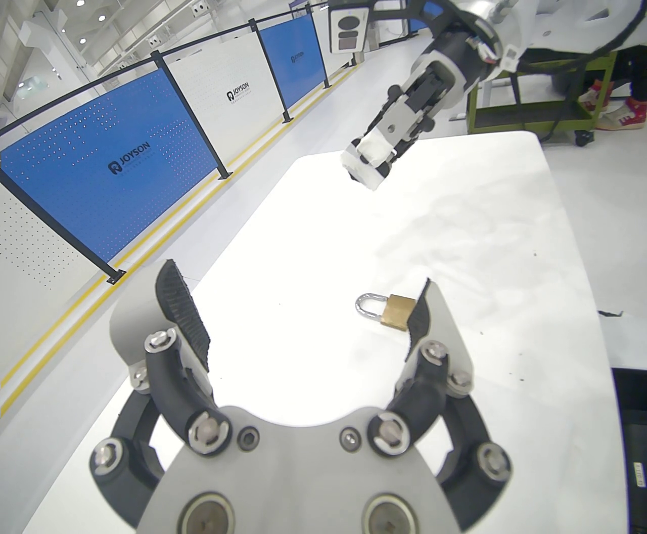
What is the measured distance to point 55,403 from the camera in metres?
1.186

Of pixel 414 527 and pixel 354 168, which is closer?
pixel 414 527

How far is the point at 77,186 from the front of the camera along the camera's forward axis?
1517mm

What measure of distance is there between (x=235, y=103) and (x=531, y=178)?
2832mm

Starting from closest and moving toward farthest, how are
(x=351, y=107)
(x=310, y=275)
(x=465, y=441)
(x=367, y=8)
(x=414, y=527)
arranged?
(x=414, y=527) < (x=465, y=441) < (x=367, y=8) < (x=310, y=275) < (x=351, y=107)

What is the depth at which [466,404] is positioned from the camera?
0.077 meters

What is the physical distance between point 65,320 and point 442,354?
2.279m

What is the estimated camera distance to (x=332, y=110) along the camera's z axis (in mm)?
2948

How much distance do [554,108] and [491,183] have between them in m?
1.587

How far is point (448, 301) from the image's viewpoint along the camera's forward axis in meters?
0.303

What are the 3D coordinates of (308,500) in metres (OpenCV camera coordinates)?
(0.000, 0.046, 0.046)

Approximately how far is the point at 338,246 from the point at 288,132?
114.88 inches

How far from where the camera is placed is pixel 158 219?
2.088 meters

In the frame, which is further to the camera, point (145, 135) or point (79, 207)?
point (145, 135)

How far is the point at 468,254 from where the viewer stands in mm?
339

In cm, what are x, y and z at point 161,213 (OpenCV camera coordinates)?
(-125.0, -48.6, 206.1)

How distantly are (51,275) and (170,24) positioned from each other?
4.030 m

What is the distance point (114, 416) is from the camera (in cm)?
32.9

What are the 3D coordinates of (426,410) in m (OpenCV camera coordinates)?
(0.035, 0.040, 0.067)

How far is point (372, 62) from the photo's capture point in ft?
12.832

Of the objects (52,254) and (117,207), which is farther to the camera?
(117,207)

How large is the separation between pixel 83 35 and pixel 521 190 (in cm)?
523.7

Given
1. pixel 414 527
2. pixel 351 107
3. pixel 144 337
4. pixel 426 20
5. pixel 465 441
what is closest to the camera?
pixel 414 527
